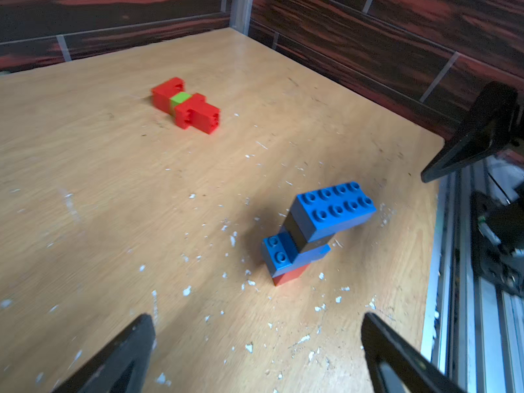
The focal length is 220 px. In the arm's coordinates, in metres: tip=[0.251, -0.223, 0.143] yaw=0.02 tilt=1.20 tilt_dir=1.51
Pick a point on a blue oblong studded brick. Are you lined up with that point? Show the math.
Blue oblong studded brick: at (327, 210)
Going straight down, the gripper lands at: (224, 365)
Gap right in the picture ≈ 0.065 m
Gap up in the picture ≈ 0.083 m
Picture right, in the arm's axes = (cos(yaw), sin(yaw)) = (cos(0.02), sin(0.02)) = (1.000, 0.020)
Picture up, in the arm's axes = (-sin(yaw), cos(yaw)) = (-0.020, 1.000)
Move = gap right * picture right + gap up * picture up = 0.065 * (1.000, 0.020) + 0.083 * (-0.020, 1.000) = (0.063, 0.084) m
Target = tip + move = (0.251, -0.223) + (0.063, 0.084) = (0.314, -0.139) m
Length of the move = sqrt(0.063^2 + 0.084^2) = 0.105 m
Lined up (within 0.02 m)? 0.105 >= 0.02, so no
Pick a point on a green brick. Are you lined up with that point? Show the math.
Green brick: at (182, 96)
Going straight down, the gripper lands at: (224, 365)
Gap right in the picture ≈ -0.100 m
Gap up in the picture ≈ 0.337 m
Picture right, in the arm's axes = (cos(yaw), sin(yaw)) = (cos(0.02), sin(0.02)) = (1.000, 0.020)
Picture up, in the arm's axes = (-sin(yaw), cos(yaw)) = (-0.020, 1.000)
Move = gap right * picture right + gap up * picture up = -0.100 * (1.000, 0.020) + 0.337 * (-0.020, 1.000) = (-0.107, 0.335) m
Target = tip + move = (0.251, -0.223) + (-0.107, 0.335) = (0.144, 0.112) m
Length of the move = sqrt((-0.107)^2 + 0.335^2) = 0.352 m
Lined up (within 0.02 m)? 0.352 >= 0.02, so no
